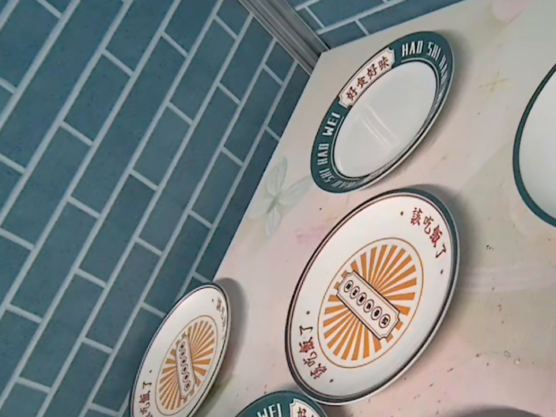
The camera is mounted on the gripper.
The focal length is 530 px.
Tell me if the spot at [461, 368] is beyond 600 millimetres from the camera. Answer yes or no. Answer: no
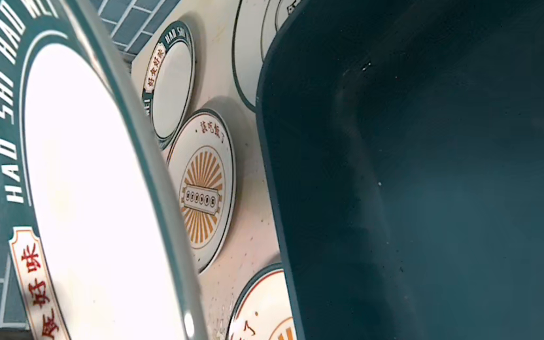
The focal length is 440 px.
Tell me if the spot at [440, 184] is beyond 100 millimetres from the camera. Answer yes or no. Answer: yes
